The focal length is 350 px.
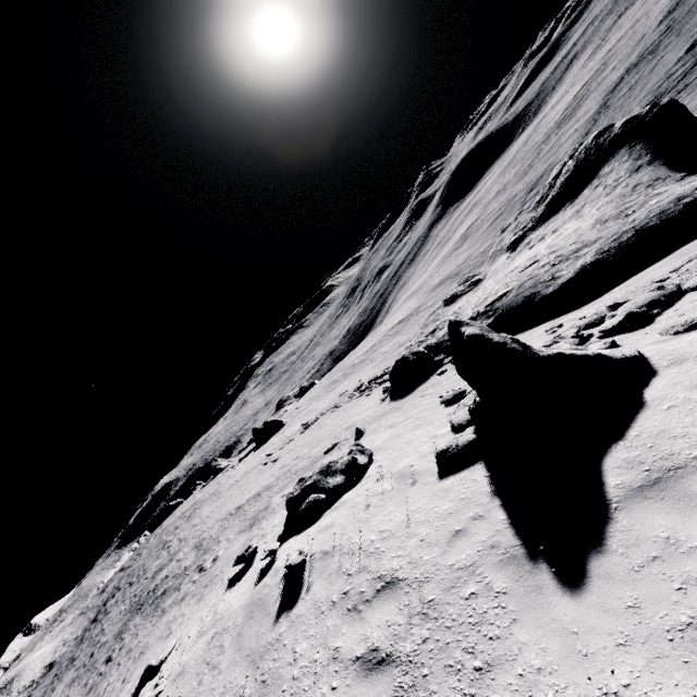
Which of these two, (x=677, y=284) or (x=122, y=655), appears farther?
(x=122, y=655)

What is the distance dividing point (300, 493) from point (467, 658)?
739 cm

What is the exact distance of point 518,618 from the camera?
3961 mm

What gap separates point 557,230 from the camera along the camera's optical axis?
1030 inches

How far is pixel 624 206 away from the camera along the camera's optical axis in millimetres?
19266

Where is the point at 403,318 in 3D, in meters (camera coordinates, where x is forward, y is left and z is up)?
(55.19, -8.71, 4.74)

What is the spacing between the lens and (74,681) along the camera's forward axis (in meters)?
22.2

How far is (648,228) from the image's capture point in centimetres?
1570

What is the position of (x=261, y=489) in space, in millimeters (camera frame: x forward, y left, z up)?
(23391, 5811, -9466)

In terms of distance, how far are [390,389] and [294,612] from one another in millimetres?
18760

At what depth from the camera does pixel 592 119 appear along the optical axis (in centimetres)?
4953

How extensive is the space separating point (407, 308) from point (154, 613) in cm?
5083

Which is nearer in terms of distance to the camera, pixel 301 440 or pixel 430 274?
pixel 301 440

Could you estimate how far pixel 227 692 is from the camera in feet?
19.1

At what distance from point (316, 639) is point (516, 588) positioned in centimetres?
322

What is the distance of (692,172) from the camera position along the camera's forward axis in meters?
18.3

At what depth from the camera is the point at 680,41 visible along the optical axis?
132 feet

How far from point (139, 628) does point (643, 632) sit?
76.7ft

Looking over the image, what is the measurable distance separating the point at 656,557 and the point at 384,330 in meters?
56.1

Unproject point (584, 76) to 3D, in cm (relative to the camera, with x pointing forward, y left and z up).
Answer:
(7375, -4990, 5750)

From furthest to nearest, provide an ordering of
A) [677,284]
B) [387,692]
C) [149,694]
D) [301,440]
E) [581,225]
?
[301,440] → [581,225] → [677,284] → [149,694] → [387,692]

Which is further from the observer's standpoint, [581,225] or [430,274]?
[430,274]

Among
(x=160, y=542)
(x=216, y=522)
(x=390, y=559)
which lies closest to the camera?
(x=390, y=559)
